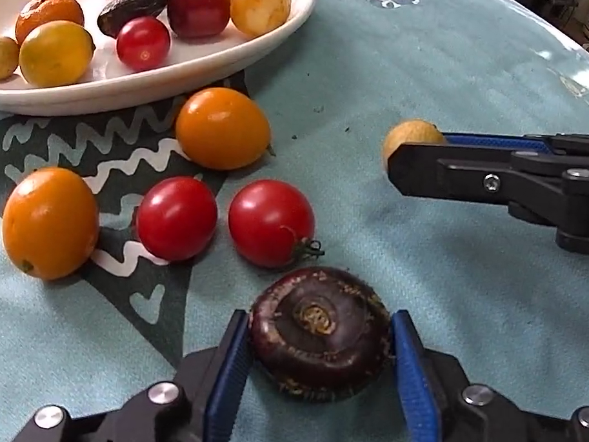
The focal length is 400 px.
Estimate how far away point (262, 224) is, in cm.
12.7
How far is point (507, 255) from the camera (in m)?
0.162
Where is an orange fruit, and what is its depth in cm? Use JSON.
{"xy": [52, 223], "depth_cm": 10.8}
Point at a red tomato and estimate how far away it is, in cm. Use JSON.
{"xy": [177, 214], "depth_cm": 12.5}
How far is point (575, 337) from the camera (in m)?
0.138
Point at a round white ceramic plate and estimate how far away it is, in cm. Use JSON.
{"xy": [109, 86], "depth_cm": 14.1}
